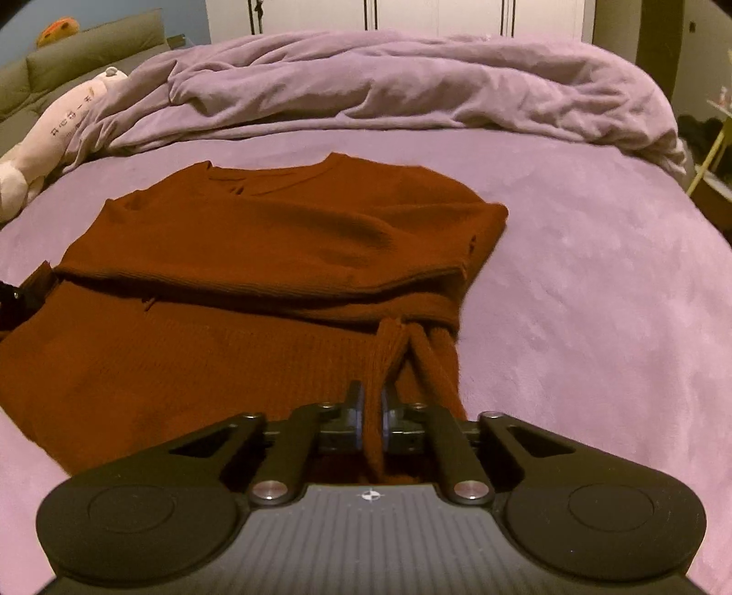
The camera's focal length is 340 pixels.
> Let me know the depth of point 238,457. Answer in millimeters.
68 millimeters
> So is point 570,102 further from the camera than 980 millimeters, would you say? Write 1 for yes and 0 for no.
0
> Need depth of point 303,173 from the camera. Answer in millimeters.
339 millimeters
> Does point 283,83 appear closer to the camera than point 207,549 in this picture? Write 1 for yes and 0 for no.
0
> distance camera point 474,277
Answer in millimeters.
222 millimeters
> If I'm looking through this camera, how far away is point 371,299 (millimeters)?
197 millimeters
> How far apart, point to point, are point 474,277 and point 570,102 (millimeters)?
470 millimeters
